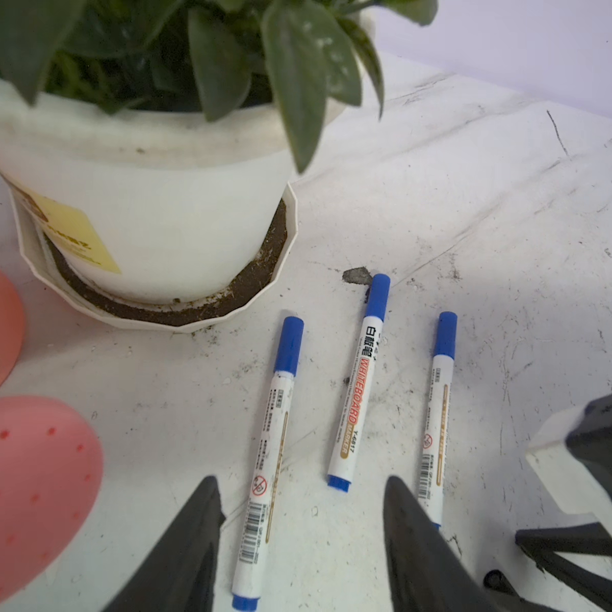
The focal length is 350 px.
Measured sideways from the fingers, the position of the glossy blue cap at <289, 349> is 11 mm to the left.
The gap from the gripper tips to the pen at <360, 381> is around 123 mm.
Only counting the approach direction, the glossy blue cap at <289, 349> is forward of the fingertip plane by 112 mm.
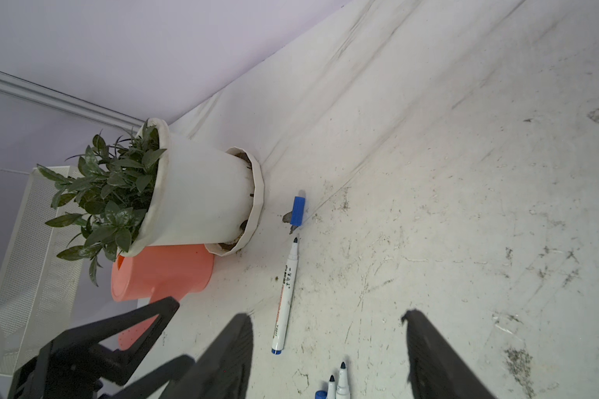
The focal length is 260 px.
Measured sideways from the fingers, the position of the potted plant is 179 mm to the left.
The gap from the gripper tips to the blue pen cap at <297, 217> is around 237 mm.
Only counting the approach direction, the plant pot at <209, 188> is forward of the fingertip plane by 234 mm.
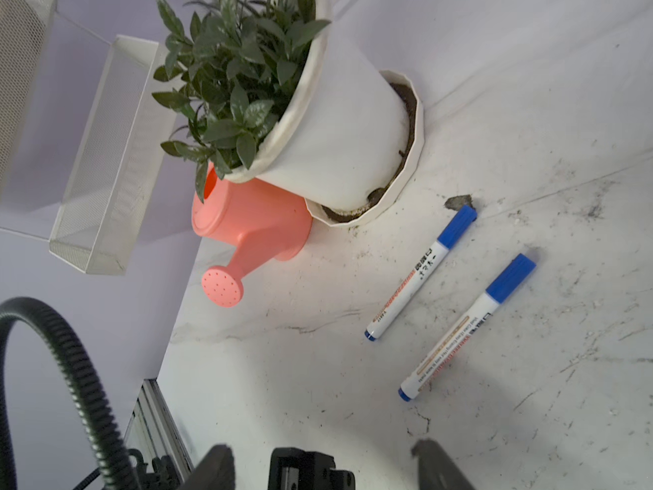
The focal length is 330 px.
Measured sideways from the fingers, the position of the blue cap at <520, 268> is 135 mm to the right.
The gap from the gripper tips to the coral plastic watering can is around 304 mm.
Only counting the approach direction, the blue cap at <520, 268> is forward of the fingertip plane by 143 mm.
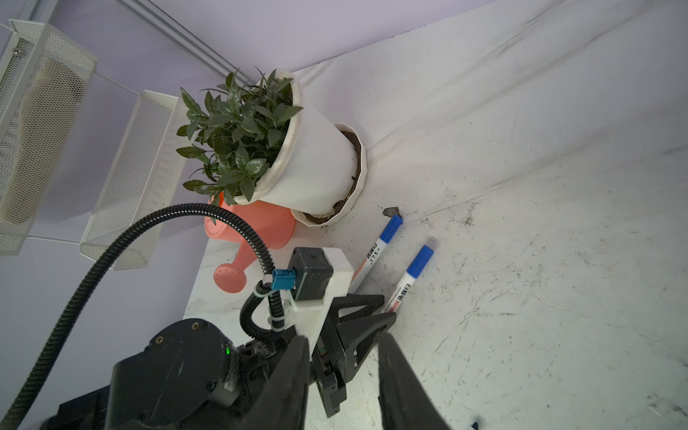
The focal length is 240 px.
Measured sideways from the fingers, the position of the pen at <392, 226> is 63 mm to the right.
The gap from the gripper tips to the blue cap at <426, 253> is around 194 mm.
Only counting the approach direction, the pen at <392, 226> is forward of the fingertip plane by 196 mm.
